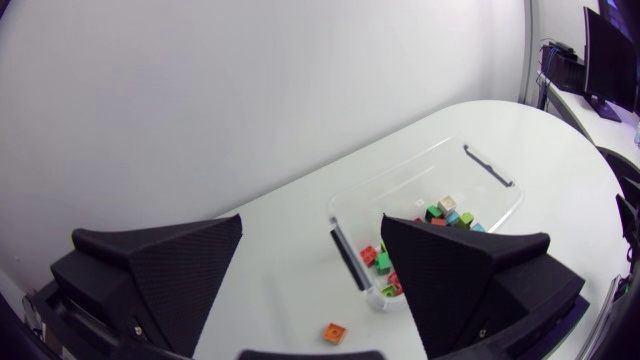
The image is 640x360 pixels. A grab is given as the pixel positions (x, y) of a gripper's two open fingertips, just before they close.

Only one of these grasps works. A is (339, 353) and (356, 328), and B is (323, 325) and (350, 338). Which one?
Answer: B

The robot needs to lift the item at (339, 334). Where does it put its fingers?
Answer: [[322, 327], [349, 339]]

